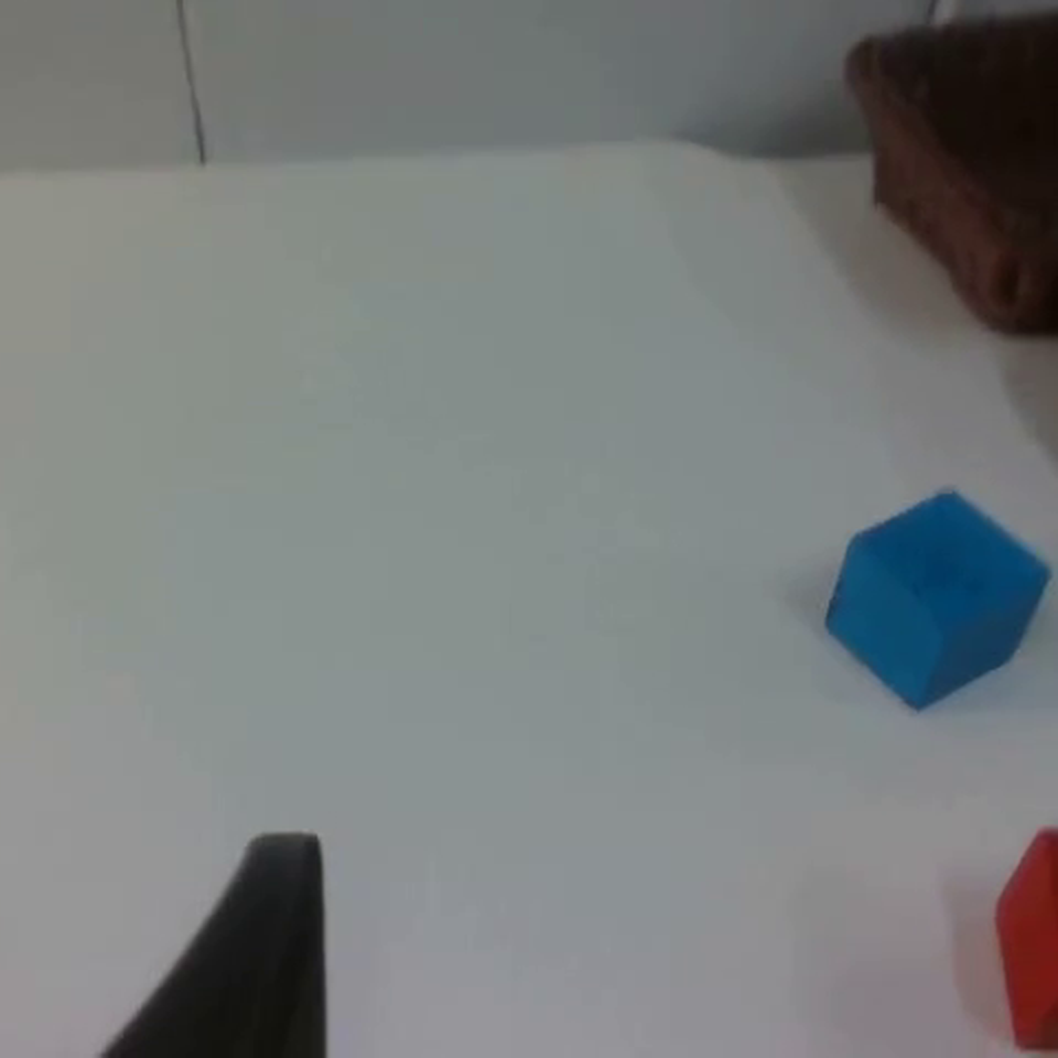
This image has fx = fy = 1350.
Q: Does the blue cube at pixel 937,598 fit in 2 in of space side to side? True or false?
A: false
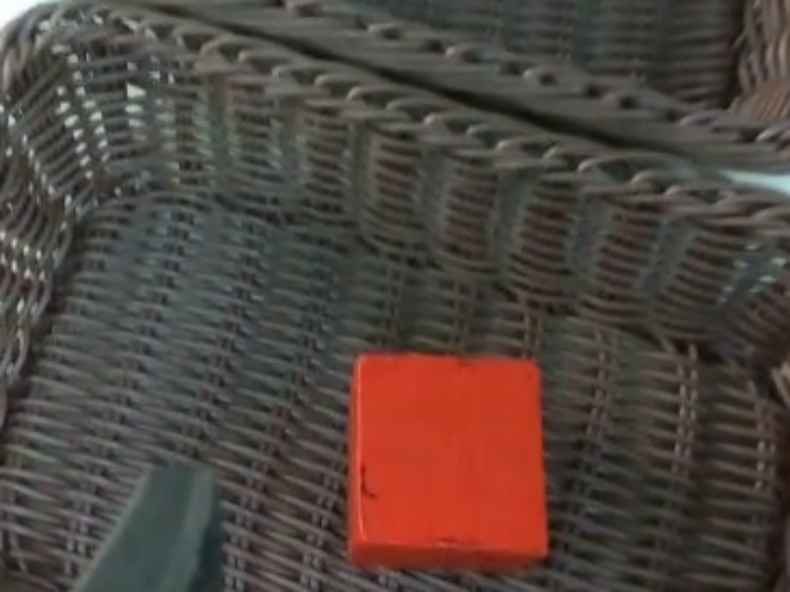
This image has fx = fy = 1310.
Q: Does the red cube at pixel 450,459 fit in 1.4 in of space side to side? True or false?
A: false
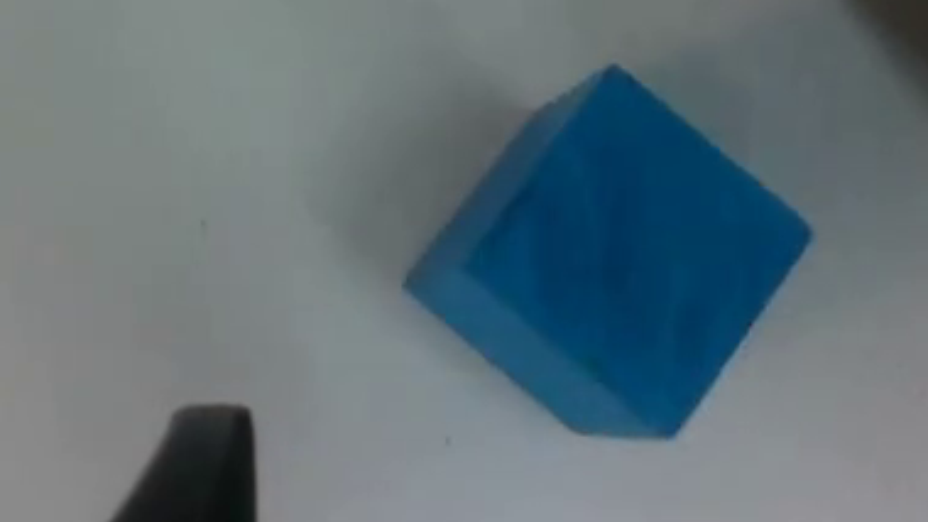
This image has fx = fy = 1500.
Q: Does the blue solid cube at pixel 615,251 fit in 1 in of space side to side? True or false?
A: false
